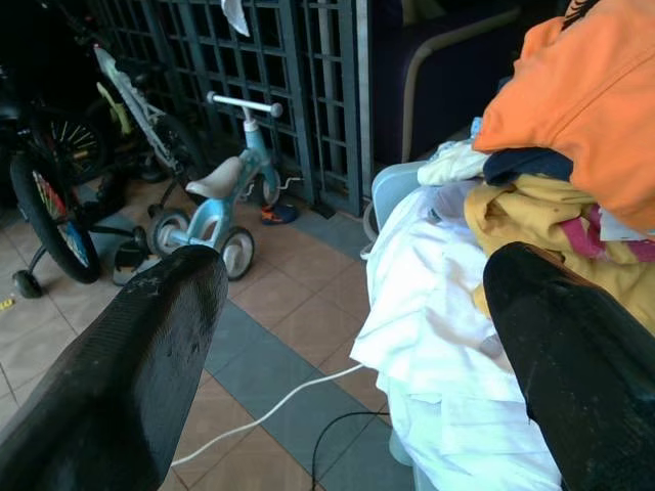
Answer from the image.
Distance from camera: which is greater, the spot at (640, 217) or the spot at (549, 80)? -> spot at (549, 80)
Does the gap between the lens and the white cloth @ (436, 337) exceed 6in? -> Yes
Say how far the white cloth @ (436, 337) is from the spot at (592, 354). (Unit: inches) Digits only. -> 10.2
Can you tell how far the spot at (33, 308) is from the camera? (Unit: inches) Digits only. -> 50.5
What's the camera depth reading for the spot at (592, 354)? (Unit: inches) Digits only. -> 2.5
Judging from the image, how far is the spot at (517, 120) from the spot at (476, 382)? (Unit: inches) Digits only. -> 7.1
